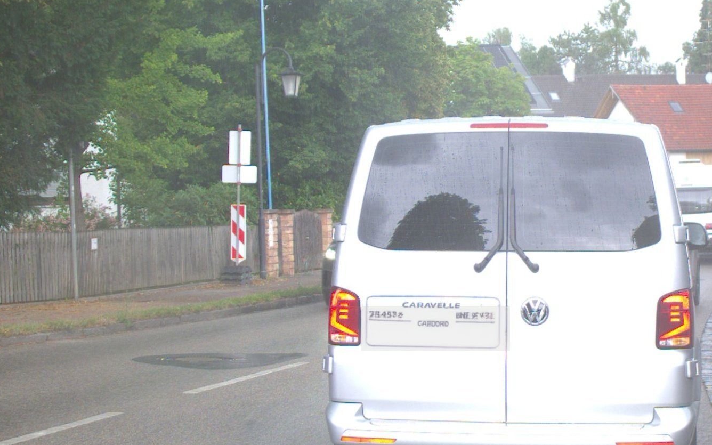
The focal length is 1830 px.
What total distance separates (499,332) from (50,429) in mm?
4868

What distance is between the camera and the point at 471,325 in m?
8.60

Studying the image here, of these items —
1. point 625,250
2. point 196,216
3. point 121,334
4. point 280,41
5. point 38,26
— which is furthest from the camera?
point 280,41

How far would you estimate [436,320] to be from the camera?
8.63m

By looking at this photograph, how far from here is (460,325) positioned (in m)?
8.61

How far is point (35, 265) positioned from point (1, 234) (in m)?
0.94

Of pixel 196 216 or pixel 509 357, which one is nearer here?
pixel 509 357

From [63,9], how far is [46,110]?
151 cm

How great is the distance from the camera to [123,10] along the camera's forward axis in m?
24.6

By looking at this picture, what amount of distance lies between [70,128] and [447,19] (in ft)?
81.0

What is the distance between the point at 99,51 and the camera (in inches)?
974

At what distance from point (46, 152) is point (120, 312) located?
2985 mm

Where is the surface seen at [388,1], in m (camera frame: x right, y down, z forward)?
(0.76, -5.13, 42.64)

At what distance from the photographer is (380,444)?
8582 millimetres

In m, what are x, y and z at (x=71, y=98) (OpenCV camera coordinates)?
(-3.96, -1.72, 25.55)

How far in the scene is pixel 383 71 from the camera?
1684 inches

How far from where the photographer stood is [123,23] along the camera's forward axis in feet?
82.5

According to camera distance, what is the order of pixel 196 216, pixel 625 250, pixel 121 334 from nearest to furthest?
1. pixel 625 250
2. pixel 121 334
3. pixel 196 216

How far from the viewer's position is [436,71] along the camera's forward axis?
4789 centimetres

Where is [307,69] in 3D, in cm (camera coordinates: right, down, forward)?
(-111, -348, 4168)

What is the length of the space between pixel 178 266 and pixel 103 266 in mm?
3378

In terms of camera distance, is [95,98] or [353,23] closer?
[95,98]
